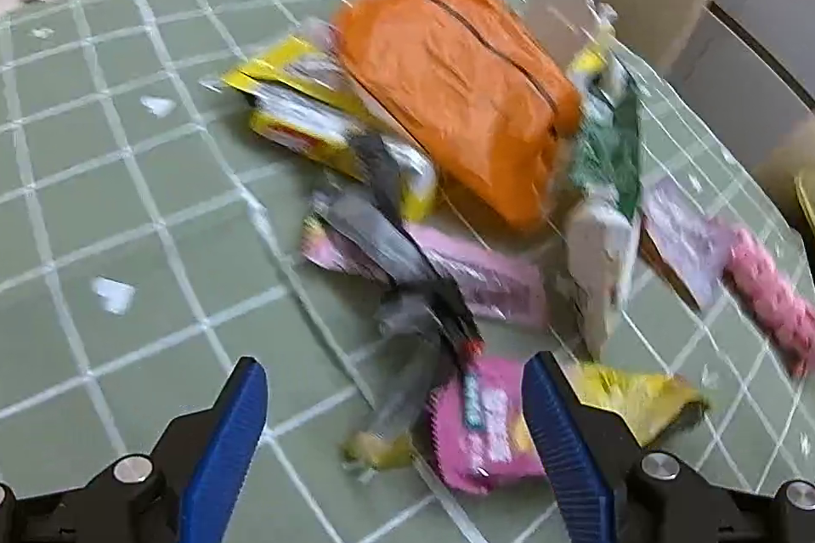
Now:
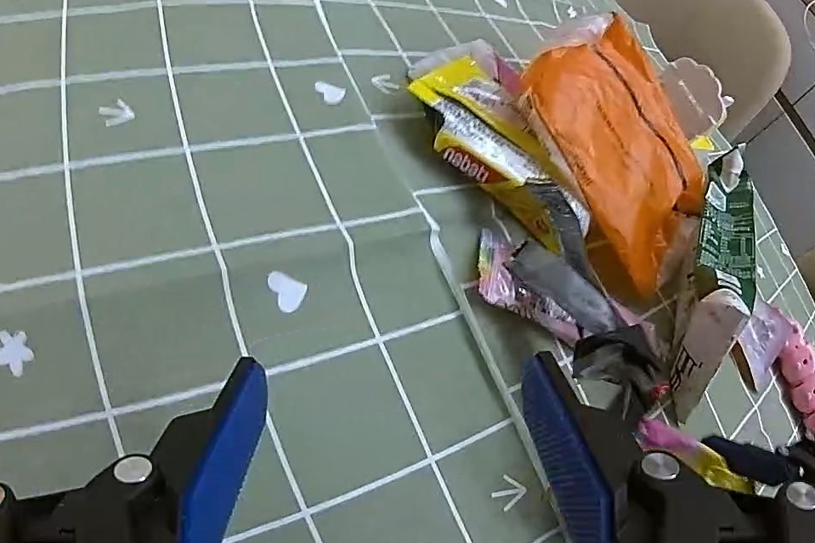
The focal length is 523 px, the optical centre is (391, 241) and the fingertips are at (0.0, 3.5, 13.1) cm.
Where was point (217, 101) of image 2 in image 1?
[57, 139]
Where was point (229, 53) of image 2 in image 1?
[69, 94]
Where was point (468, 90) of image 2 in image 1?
[294, 68]
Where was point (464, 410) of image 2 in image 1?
[301, 382]
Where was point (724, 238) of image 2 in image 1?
[606, 152]
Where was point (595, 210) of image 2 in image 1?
[435, 154]
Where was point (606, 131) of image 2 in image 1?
[438, 71]
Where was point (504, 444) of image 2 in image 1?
[353, 414]
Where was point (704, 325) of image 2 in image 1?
[579, 247]
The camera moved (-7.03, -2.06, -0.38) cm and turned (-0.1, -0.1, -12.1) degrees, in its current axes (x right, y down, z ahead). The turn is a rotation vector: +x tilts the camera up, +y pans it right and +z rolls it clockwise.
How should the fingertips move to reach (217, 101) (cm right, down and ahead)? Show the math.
In image 1: (57, 139)
Lens distortion: too large to triangulate
Estimated depth ≈ 21.3 cm
Right of the camera ≈ -7.6 cm
Down from the camera ≈ -6.1 cm
Offset = (right, down, depth) - fingertips = (-7.6, -6.1, 21.3) - (0.0, 3.5, 13.1) = (-7.6, -9.6, 8.2) cm
Between the fingers? no
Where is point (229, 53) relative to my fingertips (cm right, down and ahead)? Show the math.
In image 1: (69, 94)
Lens distortion: too large to triangulate
Estimated depth ≈ 22.9 cm
Right of the camera ≈ -7.7 cm
Down from the camera ≈ -8.9 cm
Offset = (right, down, depth) - fingertips = (-7.7, -8.9, 22.9) - (0.0, 3.5, 13.1) = (-7.7, -12.4, 9.8) cm
Between the fingers? no
